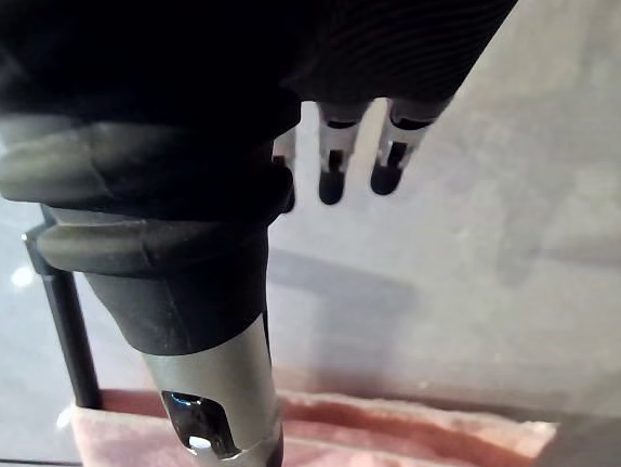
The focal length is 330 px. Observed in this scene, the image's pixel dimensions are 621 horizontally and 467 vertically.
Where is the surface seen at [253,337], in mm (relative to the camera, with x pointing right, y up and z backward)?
(-13, -24, -75)

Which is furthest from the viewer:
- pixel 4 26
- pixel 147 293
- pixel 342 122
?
pixel 342 122

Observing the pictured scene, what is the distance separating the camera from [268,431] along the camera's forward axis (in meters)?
0.090

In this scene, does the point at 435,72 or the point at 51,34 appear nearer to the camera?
the point at 51,34

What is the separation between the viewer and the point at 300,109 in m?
0.066

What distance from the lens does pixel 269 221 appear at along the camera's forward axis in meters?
0.067

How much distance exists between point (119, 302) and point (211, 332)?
1.8 cm

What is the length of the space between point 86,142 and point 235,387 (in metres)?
0.059

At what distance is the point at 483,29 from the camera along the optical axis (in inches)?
2.71

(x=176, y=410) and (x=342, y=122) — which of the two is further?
(x=342, y=122)

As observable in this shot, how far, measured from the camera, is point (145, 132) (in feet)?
0.151

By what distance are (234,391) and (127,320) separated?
0.029 metres

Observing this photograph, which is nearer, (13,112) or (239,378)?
(13,112)

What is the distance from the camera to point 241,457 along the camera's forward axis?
8.5cm

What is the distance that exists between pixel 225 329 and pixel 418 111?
8.1 cm

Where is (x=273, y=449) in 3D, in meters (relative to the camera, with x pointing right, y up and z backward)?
(-0.011, -0.064, -0.095)

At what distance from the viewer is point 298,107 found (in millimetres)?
65

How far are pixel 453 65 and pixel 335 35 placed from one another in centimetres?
3.1

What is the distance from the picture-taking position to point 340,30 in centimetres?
6.4

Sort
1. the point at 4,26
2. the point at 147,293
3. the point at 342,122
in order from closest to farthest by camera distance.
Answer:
the point at 4,26 < the point at 147,293 < the point at 342,122

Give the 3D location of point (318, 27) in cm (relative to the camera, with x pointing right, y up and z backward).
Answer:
(0.1, 3.3, -5.4)

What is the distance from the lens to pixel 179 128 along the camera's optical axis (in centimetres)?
4.7
